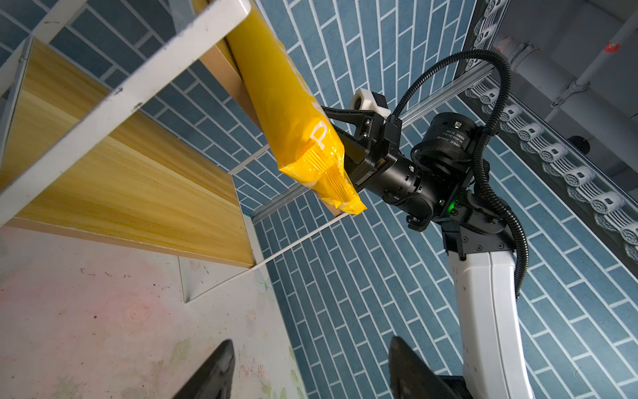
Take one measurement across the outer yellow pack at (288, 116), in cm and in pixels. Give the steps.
True size ≈ 3.5 cm
Edge pixels: (263, 130), (317, 102)
Size in pixels = √((317 - 263)² + (130 - 102)²) = 61 px
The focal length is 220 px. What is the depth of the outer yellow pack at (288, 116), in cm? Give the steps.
Distance from the camera = focal length × true size / size in pixels = 220 × 3.5 / 61 = 12.6 cm
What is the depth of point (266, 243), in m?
0.866
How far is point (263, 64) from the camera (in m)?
0.135
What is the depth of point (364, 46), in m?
0.513
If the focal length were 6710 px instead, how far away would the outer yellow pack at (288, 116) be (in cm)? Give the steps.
Distance from the camera = focal length × true size / size in pixels = 6710 × 3.5 / 61 = 385.0 cm
